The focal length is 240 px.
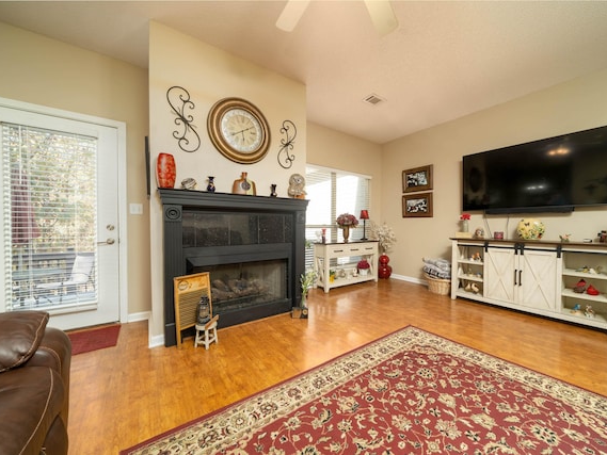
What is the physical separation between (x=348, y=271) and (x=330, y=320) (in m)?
1.55

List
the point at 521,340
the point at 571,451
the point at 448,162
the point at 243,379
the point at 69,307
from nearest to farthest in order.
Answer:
the point at 571,451 → the point at 243,379 → the point at 521,340 → the point at 69,307 → the point at 448,162

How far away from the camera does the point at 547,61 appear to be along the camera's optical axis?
2219 millimetres

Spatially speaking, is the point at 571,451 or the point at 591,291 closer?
the point at 571,451

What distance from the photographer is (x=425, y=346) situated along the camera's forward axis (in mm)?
1940

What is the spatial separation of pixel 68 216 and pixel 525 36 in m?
4.44

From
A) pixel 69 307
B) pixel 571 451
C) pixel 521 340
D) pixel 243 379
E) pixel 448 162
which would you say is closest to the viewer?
pixel 571 451

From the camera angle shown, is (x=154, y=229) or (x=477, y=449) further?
(x=154, y=229)

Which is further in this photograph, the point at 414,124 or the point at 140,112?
the point at 414,124

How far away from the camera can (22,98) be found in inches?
88.3

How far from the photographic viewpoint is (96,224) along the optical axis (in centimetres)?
252

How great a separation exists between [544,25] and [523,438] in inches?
116

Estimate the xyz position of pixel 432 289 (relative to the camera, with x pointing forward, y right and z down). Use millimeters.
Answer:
(3491, 1988, 945)

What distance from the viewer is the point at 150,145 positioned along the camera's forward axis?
212 centimetres

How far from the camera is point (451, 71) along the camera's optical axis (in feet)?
8.07

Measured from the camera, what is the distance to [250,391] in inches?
59.5

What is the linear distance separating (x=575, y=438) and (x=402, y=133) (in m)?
4.21

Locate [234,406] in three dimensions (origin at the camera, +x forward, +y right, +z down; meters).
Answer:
(1.39, -0.38, 1.02)

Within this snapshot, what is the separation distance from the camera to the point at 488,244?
9.44 ft

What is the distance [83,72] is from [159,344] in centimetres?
267

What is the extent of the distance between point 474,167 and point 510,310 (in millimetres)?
1936

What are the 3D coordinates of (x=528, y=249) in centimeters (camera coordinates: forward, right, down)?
(253, 257, 26)

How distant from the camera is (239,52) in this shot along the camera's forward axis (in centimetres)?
243
